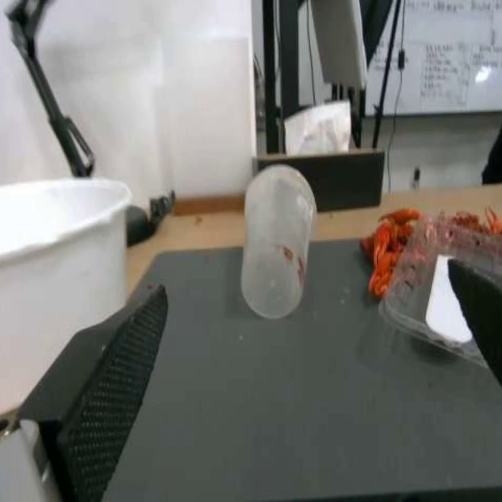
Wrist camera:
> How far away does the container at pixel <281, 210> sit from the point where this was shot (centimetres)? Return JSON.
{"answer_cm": 35.0}
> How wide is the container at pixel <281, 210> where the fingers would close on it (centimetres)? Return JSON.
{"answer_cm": 6.1}
